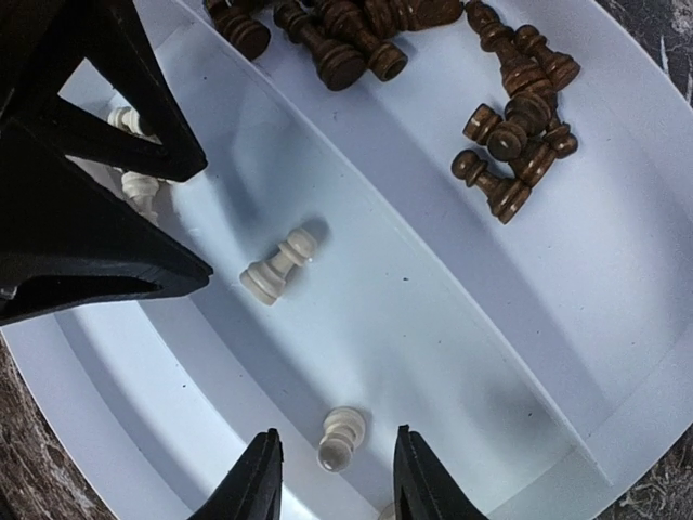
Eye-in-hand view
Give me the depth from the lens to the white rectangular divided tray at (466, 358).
5 inches

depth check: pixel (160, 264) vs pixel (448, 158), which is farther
pixel (448, 158)

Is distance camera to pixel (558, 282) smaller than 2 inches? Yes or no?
no

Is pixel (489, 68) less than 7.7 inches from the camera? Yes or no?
yes

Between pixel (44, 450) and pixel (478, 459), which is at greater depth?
pixel (44, 450)

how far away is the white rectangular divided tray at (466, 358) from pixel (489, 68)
4 inches

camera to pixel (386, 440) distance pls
5 inches

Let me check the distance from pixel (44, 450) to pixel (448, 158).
11 inches

